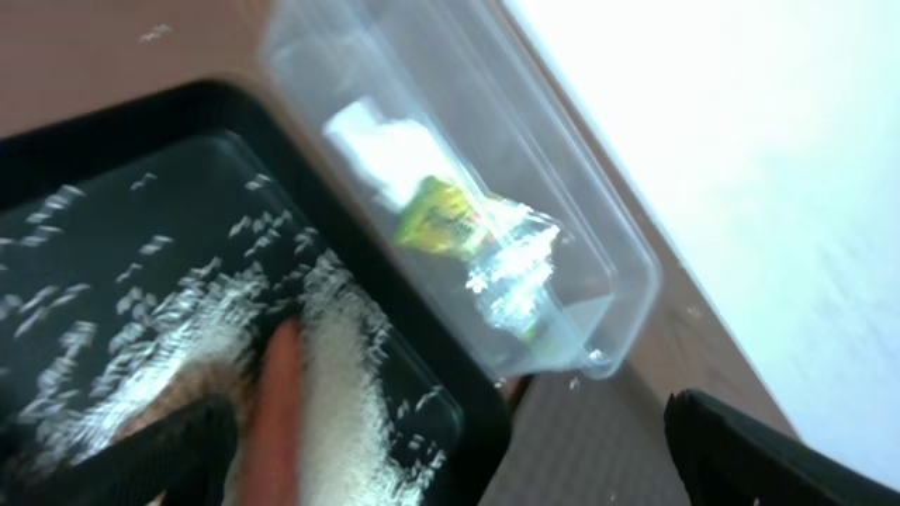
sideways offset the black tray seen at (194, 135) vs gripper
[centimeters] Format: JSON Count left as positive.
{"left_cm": 15}
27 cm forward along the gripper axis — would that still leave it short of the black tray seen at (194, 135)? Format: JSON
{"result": false}
